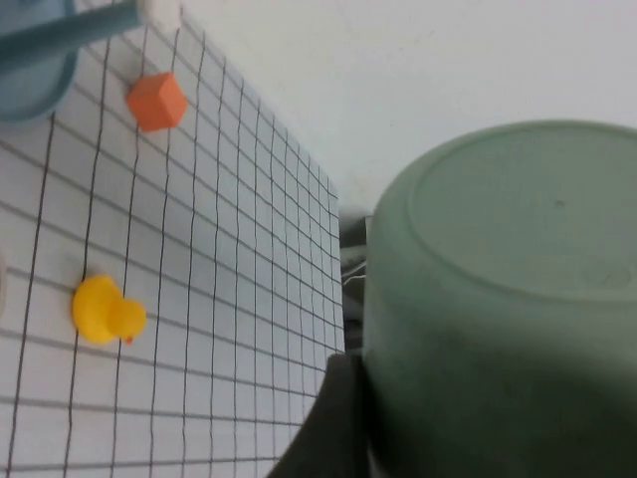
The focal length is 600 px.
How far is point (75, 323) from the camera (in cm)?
36.6
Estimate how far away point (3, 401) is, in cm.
31.7
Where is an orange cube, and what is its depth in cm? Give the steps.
Pixel: (155, 100)
Endpoints: (134, 114), (180, 90)
Size in pixels = sqrt((180 - 134)**2 + (114 - 90)**2) = 52 px
True size ~ 4.0 cm
Distance from the camera = focal length * true size / size in pixels = 600 * 4.0 / 52 = 46.2 cm
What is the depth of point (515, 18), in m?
0.57
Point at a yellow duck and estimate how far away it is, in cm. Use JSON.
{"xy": [105, 316], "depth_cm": 37.0}
